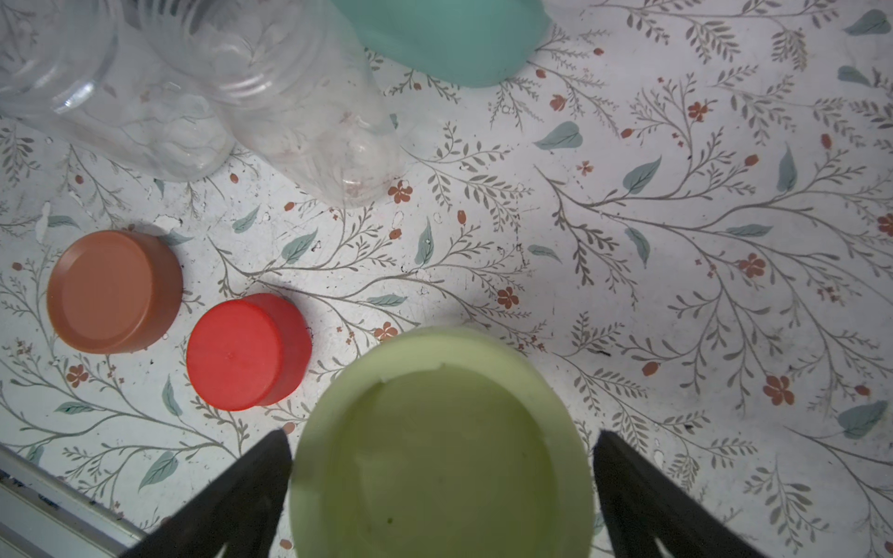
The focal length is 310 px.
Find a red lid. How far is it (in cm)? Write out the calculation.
Position in the image: (249, 342)
Opposite edges: (235, 300), (260, 404)
Size in pixels = √((260 - 235)² + (404 - 300)²) = 107 px
Real size ≈ 6.3 cm
Distance = focal length × real size / size in pixels = 310 × 6.3 / 107 = 18.3 cm
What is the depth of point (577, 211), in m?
0.222
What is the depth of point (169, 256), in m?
0.232
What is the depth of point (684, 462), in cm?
20.2
